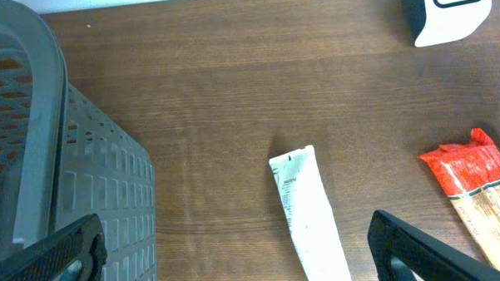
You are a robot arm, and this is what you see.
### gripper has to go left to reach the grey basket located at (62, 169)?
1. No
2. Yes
2

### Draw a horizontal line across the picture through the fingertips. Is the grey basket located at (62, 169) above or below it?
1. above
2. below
1

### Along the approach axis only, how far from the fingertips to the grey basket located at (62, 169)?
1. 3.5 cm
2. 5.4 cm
2

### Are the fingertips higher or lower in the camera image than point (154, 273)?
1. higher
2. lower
1

